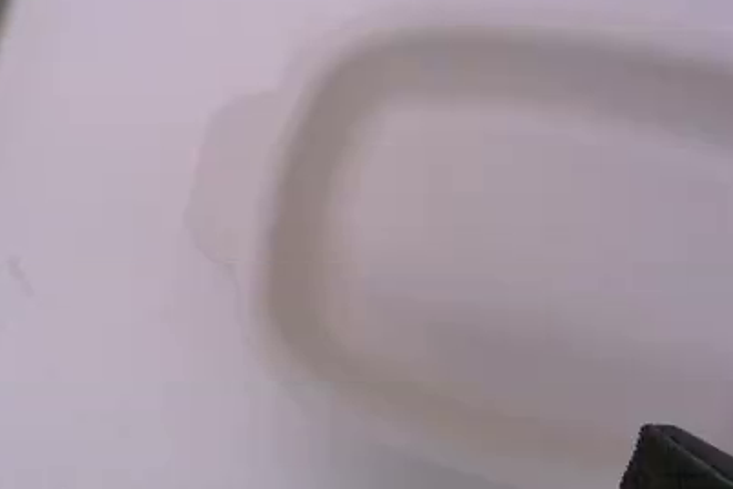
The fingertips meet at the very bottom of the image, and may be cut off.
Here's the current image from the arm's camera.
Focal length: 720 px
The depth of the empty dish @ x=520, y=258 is 257 millimeters.
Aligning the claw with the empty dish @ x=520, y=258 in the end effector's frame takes 84 millimeters to the right and 55 millimeters down.
